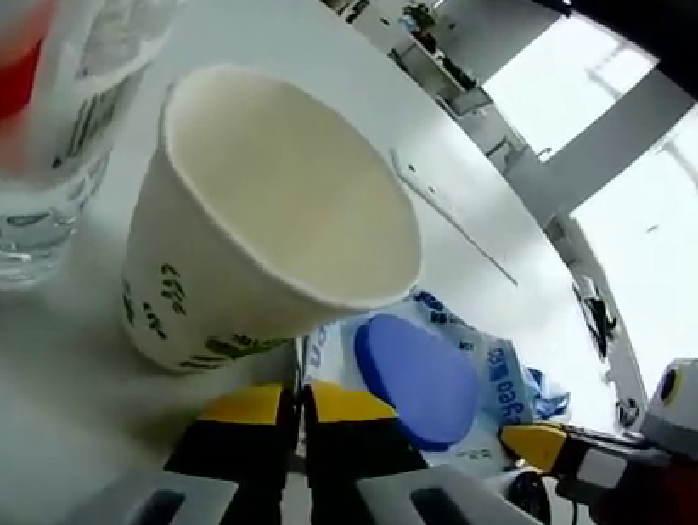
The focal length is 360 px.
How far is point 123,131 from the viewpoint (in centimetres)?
13.5

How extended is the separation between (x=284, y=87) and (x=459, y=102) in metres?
3.31

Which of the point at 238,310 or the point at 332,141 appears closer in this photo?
the point at 238,310

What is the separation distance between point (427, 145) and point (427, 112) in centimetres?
21.2

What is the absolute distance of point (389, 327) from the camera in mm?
189

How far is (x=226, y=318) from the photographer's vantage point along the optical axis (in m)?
0.07

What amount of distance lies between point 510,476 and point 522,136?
12.348 feet

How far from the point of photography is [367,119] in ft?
1.24

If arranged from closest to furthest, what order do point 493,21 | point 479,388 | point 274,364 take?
point 274,364 → point 479,388 → point 493,21

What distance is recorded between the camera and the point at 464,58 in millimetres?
4374

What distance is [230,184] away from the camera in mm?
98

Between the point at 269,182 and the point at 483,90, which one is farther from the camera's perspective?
the point at 483,90

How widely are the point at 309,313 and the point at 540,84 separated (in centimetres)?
435.1

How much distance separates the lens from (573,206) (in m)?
2.58

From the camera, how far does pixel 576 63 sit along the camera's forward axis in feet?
9.56

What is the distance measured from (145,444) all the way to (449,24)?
6.47 meters

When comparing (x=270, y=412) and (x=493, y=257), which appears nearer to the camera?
(x=270, y=412)

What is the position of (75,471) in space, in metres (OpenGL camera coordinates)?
(-0.074, -0.064, -0.067)

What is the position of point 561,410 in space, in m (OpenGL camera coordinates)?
(0.225, -0.157, -0.304)

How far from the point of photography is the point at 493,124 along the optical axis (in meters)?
3.31

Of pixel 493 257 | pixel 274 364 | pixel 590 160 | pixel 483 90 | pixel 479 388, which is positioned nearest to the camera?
pixel 274 364

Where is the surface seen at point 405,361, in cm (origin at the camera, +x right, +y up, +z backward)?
(3.0, -5.2, -18.3)

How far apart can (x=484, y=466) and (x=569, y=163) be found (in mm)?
3305
